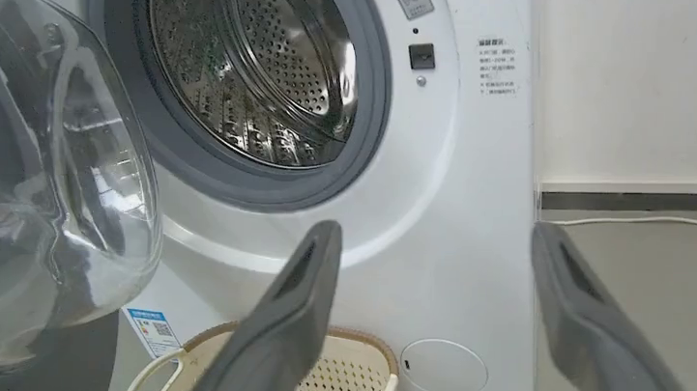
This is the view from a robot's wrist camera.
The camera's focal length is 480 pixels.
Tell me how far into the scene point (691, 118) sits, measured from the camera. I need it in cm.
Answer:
80.2 centimeters or so.
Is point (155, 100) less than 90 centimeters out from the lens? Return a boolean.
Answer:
true
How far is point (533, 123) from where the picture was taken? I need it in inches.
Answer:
Point (533, 123) sits about 15.5 inches away.
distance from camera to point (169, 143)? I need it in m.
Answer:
That's 0.598 meters.
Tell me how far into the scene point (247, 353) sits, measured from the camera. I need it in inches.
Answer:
Somewhere near 3.1 inches.
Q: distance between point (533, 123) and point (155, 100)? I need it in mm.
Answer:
Approximately 446 millimeters.
